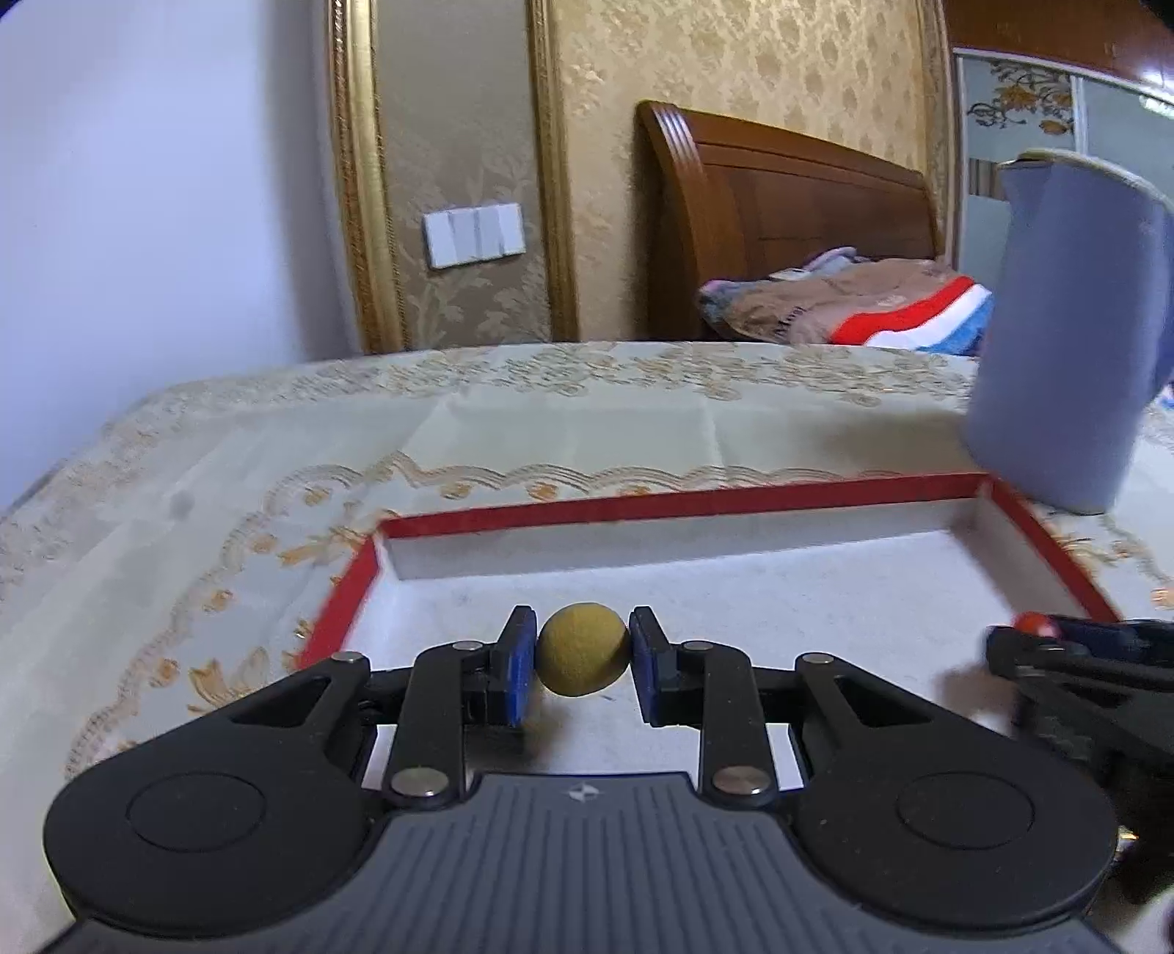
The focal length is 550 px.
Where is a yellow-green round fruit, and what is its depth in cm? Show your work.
Location: (585, 650)
Endpoints: (582, 603), (582, 695)
Size in the image = 695 - 603 = 92 px
Real size ≈ 2.4 cm
Depth = focal length · real size / size in the image = 550 · 2.4 / 92 = 14.3 cm
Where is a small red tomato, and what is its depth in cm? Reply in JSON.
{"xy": [1037, 624], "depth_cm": 14.9}
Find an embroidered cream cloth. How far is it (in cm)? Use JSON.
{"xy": [169, 571], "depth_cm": 25.9}
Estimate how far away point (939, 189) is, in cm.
205.4
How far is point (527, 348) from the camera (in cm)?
53.7
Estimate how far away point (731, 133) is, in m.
1.067
